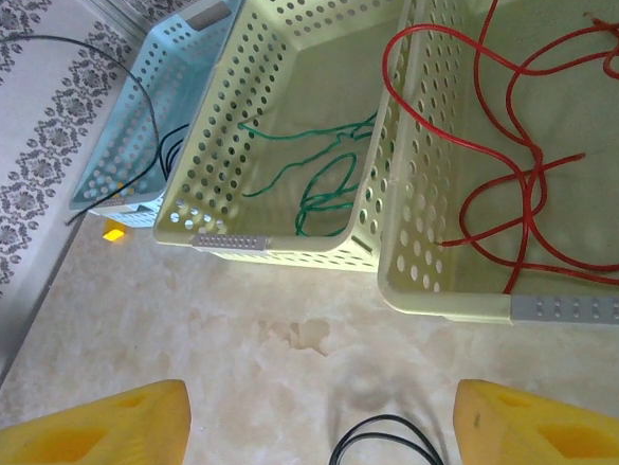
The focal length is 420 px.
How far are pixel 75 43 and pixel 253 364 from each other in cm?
65.8

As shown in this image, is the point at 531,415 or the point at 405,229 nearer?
the point at 531,415

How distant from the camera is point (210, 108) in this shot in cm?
40.9

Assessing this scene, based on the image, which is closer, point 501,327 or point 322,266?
point 501,327

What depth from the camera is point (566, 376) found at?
0.707 feet

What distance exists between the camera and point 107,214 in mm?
492

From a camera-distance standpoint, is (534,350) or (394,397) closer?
(534,350)

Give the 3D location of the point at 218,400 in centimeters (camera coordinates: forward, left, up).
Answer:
(35.3, 7.8, -14.4)

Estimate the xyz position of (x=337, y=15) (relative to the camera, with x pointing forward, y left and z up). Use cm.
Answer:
(43.6, -2.9, 22.5)

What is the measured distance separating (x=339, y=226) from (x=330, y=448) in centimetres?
16.8

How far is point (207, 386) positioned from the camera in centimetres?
36.7

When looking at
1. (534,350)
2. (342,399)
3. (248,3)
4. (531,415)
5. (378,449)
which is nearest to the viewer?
(531,415)

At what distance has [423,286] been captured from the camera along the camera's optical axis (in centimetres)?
24.2

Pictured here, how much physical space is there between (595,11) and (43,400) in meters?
0.691

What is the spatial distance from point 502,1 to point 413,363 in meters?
0.296

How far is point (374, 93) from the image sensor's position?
1.274 ft

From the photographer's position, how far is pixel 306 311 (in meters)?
0.337

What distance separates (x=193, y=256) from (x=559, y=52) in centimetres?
38.0

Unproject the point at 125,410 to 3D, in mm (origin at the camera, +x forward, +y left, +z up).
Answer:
(75, 33, -32)

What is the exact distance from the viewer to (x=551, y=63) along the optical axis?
293 mm

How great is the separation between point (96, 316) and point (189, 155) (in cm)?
27.6

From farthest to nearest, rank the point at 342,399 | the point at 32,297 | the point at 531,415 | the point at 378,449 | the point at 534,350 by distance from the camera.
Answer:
the point at 32,297, the point at 342,399, the point at 378,449, the point at 534,350, the point at 531,415

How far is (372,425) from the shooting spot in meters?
0.266
